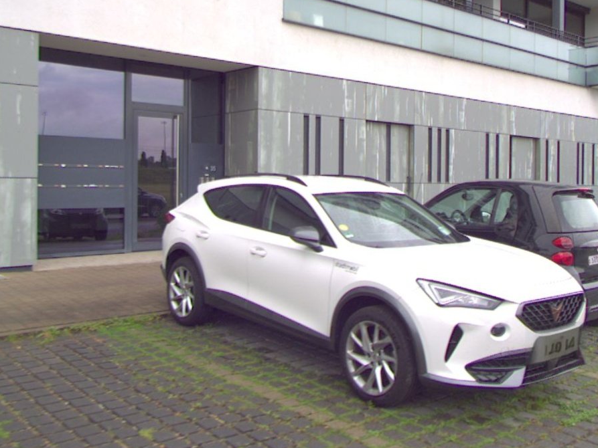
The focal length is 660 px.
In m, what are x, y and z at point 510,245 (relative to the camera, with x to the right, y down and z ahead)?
(1.77, 0.16, 5.60)

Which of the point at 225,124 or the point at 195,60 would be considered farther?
the point at 225,124

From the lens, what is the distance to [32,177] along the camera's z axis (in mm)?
9274

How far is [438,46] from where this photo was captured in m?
15.1

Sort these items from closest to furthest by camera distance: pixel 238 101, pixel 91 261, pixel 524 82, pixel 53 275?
pixel 53 275 < pixel 91 261 < pixel 238 101 < pixel 524 82

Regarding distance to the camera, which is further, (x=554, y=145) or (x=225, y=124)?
(x=554, y=145)

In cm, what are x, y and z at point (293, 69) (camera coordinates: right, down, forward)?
(-10, -278, 1225)

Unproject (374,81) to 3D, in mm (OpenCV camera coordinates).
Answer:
(1556, -2869, 13705)

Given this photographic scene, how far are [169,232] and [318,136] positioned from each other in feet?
20.7

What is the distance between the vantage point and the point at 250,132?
12295mm

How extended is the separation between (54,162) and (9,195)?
154cm

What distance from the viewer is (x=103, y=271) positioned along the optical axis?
947 cm

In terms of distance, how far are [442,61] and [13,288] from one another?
1078 centimetres

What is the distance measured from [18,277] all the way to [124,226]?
9.27 ft

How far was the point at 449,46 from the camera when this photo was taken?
15.5 m

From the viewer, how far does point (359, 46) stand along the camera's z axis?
13.4 m

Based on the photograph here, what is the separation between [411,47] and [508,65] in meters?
3.81

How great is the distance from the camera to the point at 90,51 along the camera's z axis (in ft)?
35.1

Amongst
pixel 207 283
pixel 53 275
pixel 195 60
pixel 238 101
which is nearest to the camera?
pixel 207 283

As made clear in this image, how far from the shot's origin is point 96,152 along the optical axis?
11.0m

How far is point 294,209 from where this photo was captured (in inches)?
300

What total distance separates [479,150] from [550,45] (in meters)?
4.46
